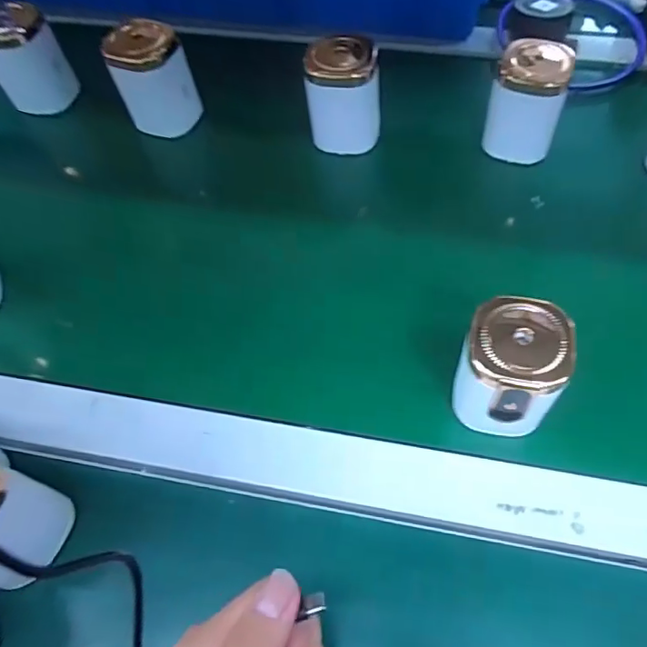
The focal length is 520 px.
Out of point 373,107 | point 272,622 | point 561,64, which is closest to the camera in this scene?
point 272,622

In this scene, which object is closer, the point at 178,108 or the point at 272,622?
the point at 272,622

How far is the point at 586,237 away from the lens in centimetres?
48.7

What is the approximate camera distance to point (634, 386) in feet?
1.54

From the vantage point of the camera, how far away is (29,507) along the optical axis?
277 mm

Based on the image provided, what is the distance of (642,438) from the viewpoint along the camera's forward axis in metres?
0.46

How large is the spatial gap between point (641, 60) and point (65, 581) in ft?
2.02

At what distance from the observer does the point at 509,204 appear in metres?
0.50

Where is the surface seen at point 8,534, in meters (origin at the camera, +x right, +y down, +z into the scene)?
(-0.153, 0.104, 0.265)

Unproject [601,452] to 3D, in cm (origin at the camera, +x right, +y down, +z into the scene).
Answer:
(26.7, 12.4, 47.8)

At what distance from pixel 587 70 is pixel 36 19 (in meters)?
0.50

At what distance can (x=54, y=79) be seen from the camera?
52.2 cm

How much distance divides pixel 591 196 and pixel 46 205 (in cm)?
52.5

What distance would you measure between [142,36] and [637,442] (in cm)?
55.7

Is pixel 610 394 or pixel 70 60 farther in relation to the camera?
pixel 70 60

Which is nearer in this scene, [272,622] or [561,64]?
[272,622]

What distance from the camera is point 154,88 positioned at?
1.538 ft

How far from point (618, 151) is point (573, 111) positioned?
55 millimetres

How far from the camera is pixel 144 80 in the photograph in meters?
0.46

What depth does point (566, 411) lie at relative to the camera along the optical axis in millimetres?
496

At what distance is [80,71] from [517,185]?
1.438 feet

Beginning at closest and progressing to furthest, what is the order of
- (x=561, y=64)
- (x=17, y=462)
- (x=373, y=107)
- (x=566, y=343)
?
1. (x=566, y=343)
2. (x=17, y=462)
3. (x=561, y=64)
4. (x=373, y=107)

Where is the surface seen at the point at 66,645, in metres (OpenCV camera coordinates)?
(-0.143, 0.181, 0.298)
